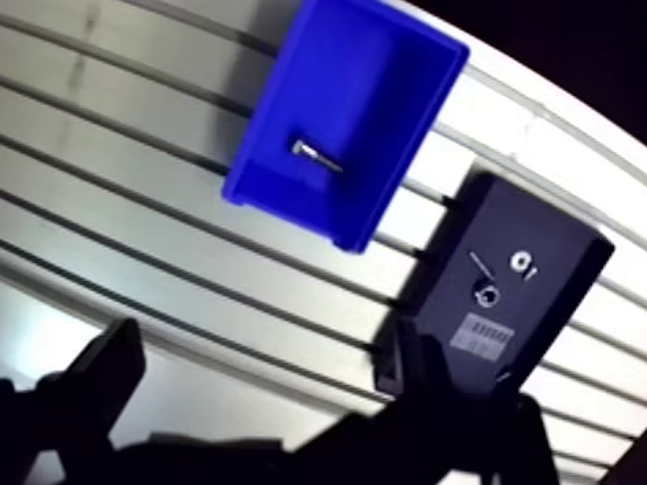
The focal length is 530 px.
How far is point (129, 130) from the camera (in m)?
0.380
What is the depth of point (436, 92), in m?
0.307
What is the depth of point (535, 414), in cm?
11.1
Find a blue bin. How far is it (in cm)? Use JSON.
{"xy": [369, 65], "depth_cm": 35.8}
